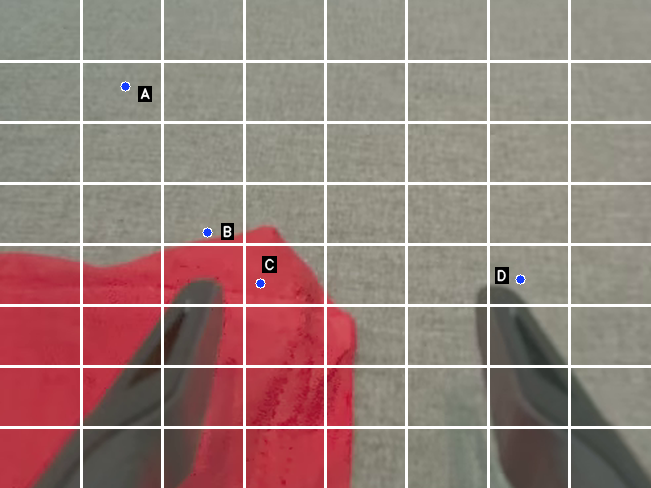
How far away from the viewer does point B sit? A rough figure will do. 16 cm.
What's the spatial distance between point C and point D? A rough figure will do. 6 cm.
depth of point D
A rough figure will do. 15 cm.
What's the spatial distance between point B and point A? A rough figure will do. 7 cm.
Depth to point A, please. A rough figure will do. 20 cm.
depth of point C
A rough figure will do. 14 cm.
